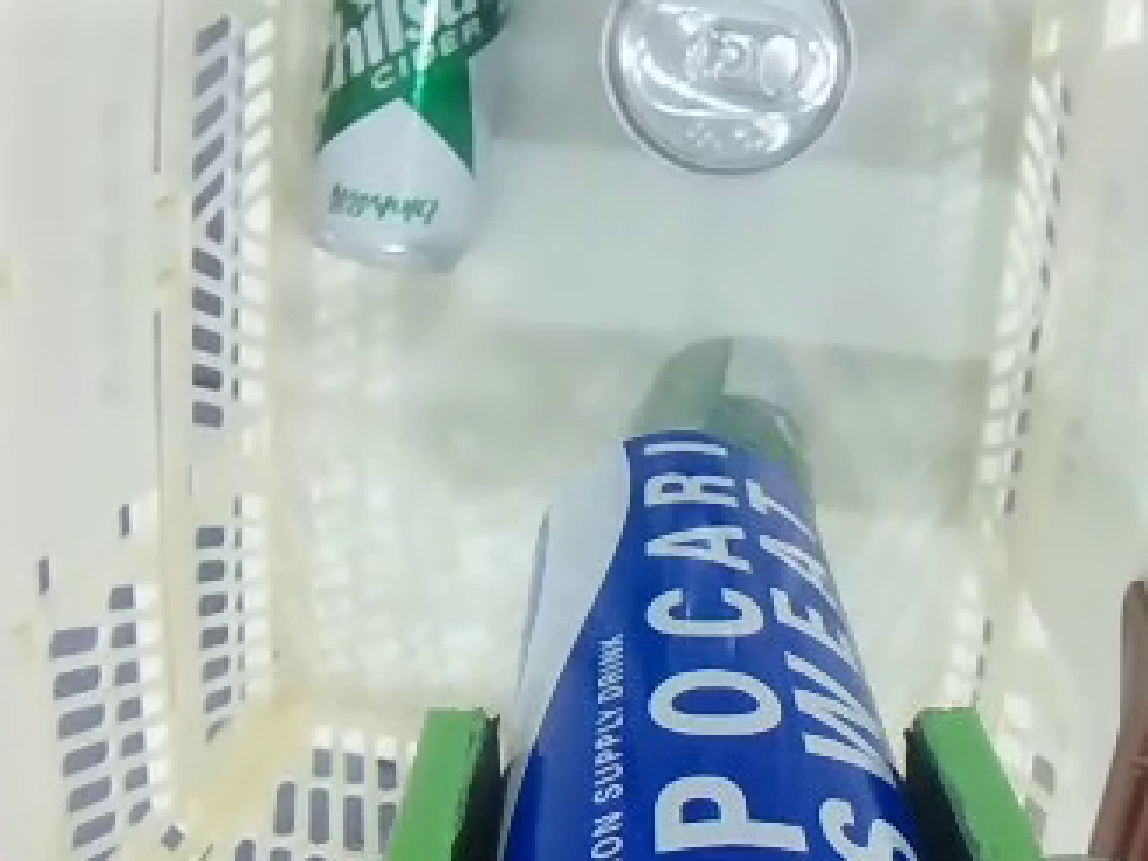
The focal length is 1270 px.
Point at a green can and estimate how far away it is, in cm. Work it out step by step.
Location: (414, 33)
Edges: (337, 19), (489, 43)
Span in pixels = sqrt((489 - 337)^2 + (43 - 19)^2) = 154 px
Actual span ≈ 4.4 cm
Distance from the camera = focal length * actual span / span in pixels = 1270 * 4.4 / 154 = 36.3 cm
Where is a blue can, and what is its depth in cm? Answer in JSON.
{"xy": [691, 806], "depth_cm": 11.6}
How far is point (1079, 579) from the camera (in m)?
0.26
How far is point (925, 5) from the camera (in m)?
0.36
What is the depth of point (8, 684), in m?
0.26
